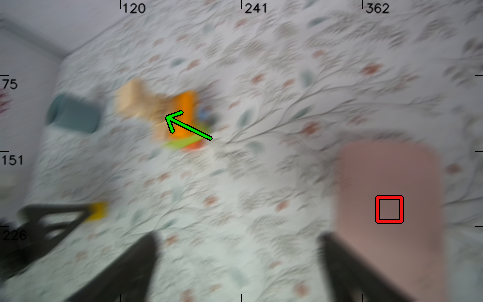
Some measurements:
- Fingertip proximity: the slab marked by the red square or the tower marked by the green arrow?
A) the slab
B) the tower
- A
